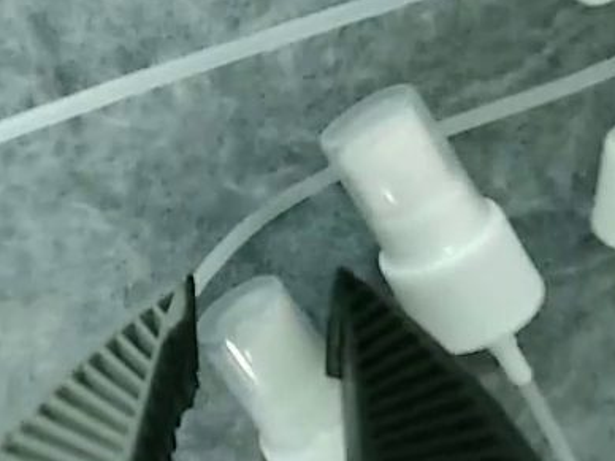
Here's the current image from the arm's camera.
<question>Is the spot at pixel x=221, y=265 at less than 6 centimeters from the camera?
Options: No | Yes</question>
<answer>No</answer>
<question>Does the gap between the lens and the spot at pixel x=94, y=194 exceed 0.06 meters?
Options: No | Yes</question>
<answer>Yes</answer>
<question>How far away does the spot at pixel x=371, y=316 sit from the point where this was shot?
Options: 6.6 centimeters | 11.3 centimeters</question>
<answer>11.3 centimeters</answer>
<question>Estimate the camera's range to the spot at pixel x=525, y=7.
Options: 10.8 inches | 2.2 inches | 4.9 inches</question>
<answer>4.9 inches</answer>
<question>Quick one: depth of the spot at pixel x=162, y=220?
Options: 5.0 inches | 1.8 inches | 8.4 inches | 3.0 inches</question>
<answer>5.0 inches</answer>
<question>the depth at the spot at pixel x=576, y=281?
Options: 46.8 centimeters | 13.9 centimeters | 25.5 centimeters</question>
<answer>13.9 centimeters</answer>
